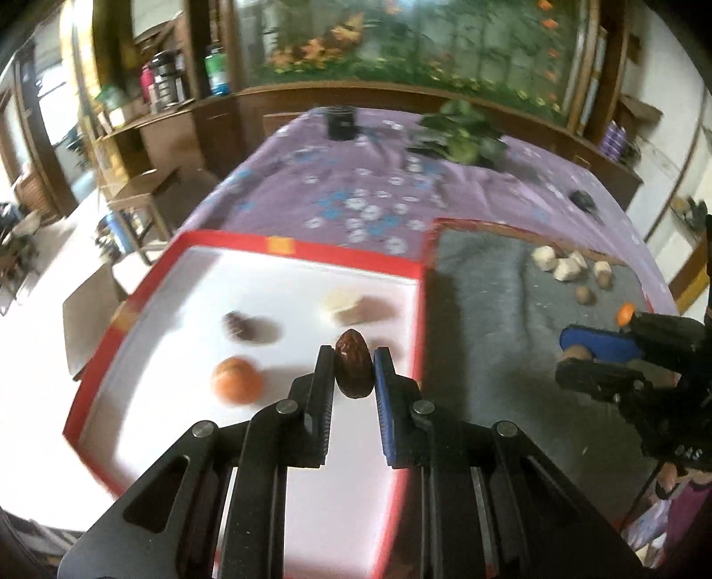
1. What distance separates pixel (x=390, y=261) from the camera?
roughly 24.4 centimetres
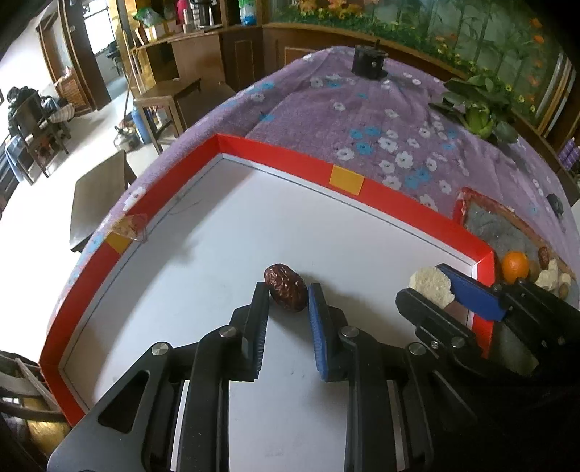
2. What distance separates pixel (x=143, y=82) from the camera?
roughly 123.1 centimetres
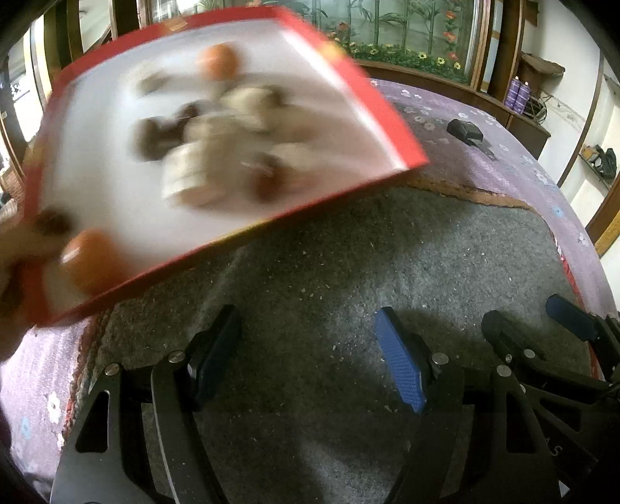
3. What distance separates pixel (x=386, y=375) from the camera?
roughly 10.1 centimetres
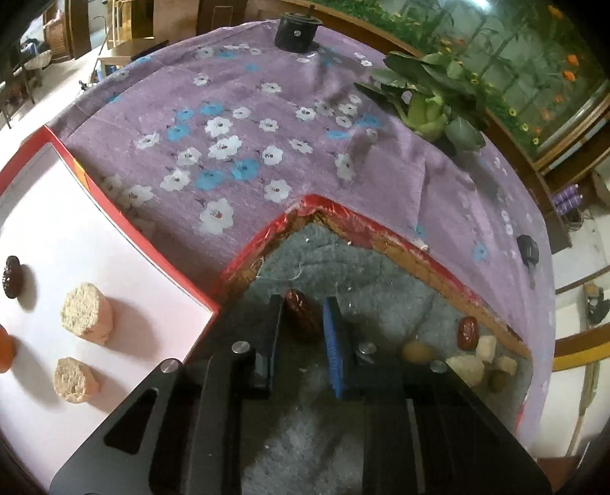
4. What distance separates pixel (x=127, y=200) from the camera?
roughly 12.7 centimetres
